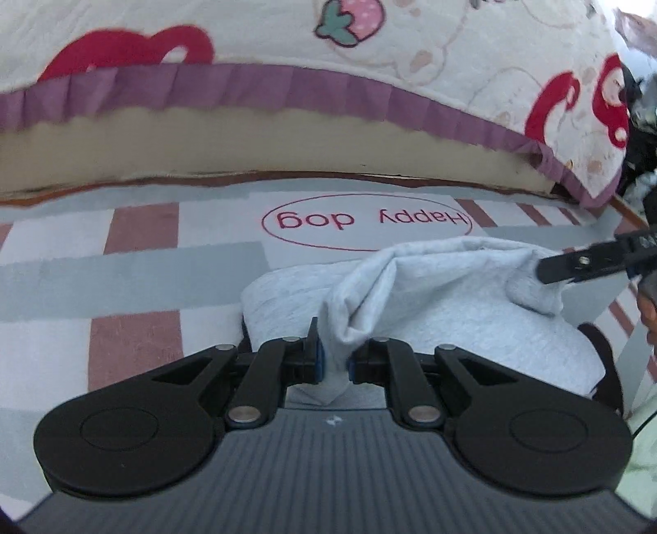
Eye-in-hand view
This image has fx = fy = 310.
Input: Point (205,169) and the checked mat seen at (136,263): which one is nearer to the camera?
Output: The closer one is the checked mat seen at (136,263).
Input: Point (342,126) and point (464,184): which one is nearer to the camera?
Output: The closer one is point (342,126).
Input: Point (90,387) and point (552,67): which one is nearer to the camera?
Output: The closer one is point (90,387).
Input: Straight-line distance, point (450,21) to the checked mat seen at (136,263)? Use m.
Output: Around 0.449 m, point to point.
